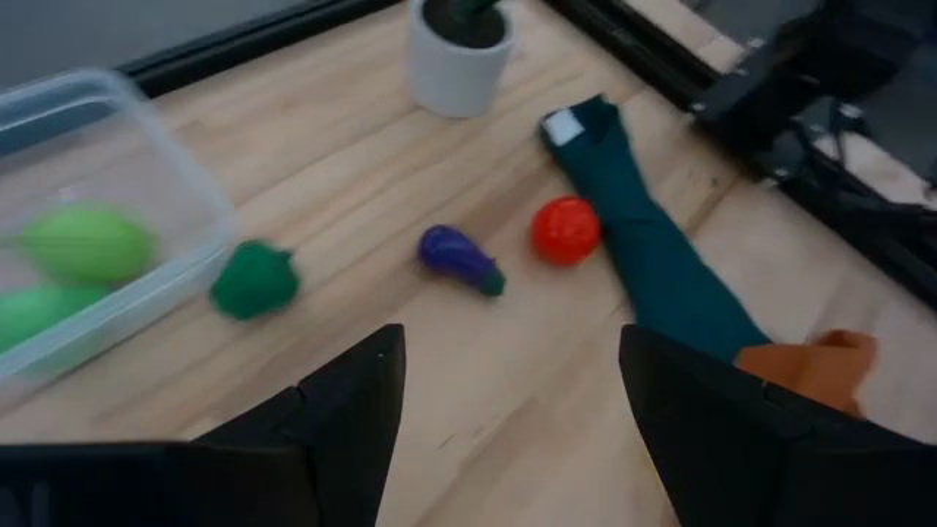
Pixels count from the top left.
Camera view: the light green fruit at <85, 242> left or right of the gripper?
I'm going with left.

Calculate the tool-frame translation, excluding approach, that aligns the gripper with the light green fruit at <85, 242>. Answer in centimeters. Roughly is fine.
Go 24cm to the left and 3cm down.

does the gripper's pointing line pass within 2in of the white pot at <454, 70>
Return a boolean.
false

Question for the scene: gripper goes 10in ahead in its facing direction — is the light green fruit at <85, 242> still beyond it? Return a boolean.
false

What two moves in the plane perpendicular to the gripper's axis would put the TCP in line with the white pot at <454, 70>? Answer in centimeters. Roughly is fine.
Shift 3cm to the left and 8cm up.

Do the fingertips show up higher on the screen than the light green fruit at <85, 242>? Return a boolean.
False.

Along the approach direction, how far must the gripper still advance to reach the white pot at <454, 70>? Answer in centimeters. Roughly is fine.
Close to 35cm.

